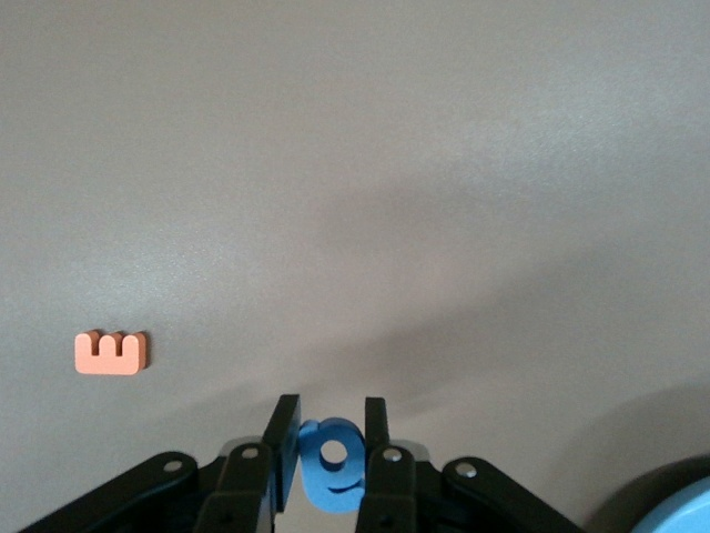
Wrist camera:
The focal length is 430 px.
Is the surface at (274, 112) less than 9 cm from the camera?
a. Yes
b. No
b.
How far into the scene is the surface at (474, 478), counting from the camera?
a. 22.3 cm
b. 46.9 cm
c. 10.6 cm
c.
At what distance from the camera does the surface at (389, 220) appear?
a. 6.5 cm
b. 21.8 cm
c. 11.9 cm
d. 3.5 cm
b.
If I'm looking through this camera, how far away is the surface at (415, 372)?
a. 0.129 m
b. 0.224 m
b.
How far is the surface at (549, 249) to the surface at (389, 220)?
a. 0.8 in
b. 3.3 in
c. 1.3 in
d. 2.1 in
b.
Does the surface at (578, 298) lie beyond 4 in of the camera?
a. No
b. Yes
b.
